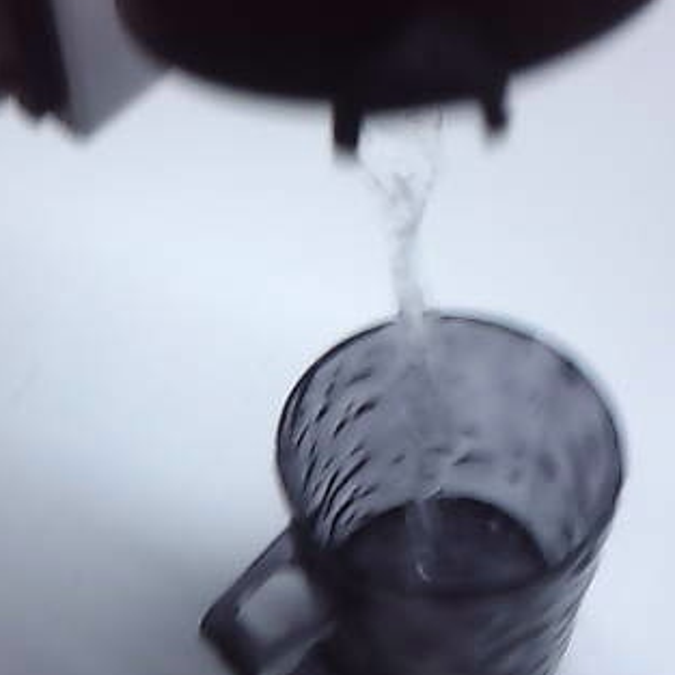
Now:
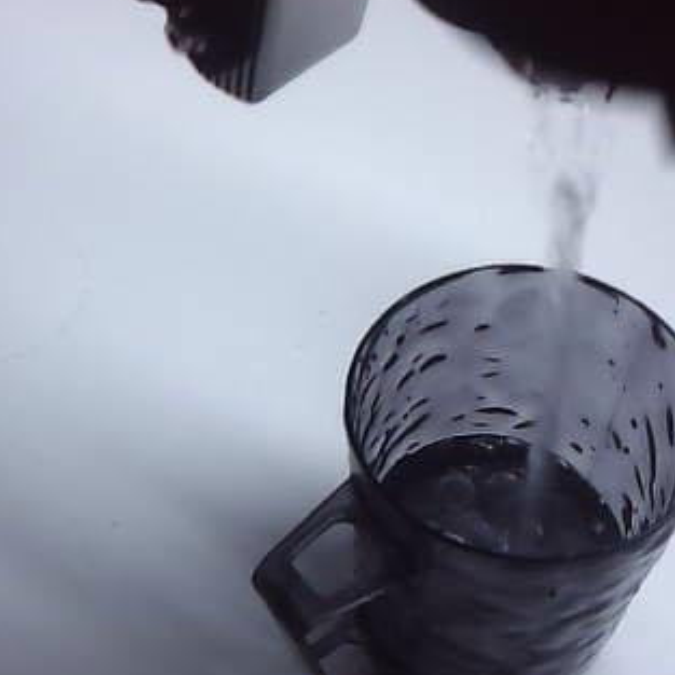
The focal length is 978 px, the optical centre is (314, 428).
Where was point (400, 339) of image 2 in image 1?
[328, 391]
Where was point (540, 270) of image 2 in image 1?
[455, 314]
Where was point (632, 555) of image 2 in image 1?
[561, 576]
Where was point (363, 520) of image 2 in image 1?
[303, 566]
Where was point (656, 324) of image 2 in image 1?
[566, 357]
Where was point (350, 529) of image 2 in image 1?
[292, 576]
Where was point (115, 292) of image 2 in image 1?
[66, 359]
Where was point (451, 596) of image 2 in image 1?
[394, 632]
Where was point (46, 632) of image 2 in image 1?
out of view
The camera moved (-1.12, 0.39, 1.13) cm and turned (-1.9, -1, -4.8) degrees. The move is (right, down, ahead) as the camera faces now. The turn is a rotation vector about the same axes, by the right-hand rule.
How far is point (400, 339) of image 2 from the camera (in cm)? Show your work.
Same point in image 1: (328, 391)
Lens distortion: small
With the camera's turn undone = (328, 391) rotated by (1.9, 1, 4.8) degrees = (350, 361)
Disparity in x = 350 - 400 = -50 px
Pixels from centre = 350 - 314 = 36 px
Depth = (focal length × move right - pixels from centre × move ahead) / disparity = (978 × (-1.12) - 36 × 1.13) / (-50) = (-1095.36 - 40.68) / (-50) = -1136.04 / (-50) = 22.7 cm
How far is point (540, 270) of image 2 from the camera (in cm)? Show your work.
Same point in image 1: (455, 314)
Lens distortion: small
With the camera's turn undone = (455, 314) rotated by (1.9, 1, 4.8) degrees = (484, 294)
Disparity in x = 484 - 540 = -56 px
Pixels from centre = 484 - 314 = 170 px
Depth = (focal length × move right - pixels from centre × move ahead) / disparity = (978 × (-1.12) - 170 × 1.13) / (-56) = (-1095.36 - 192.1) / (-56) = -1287.46 / (-56) = 23.0 cm
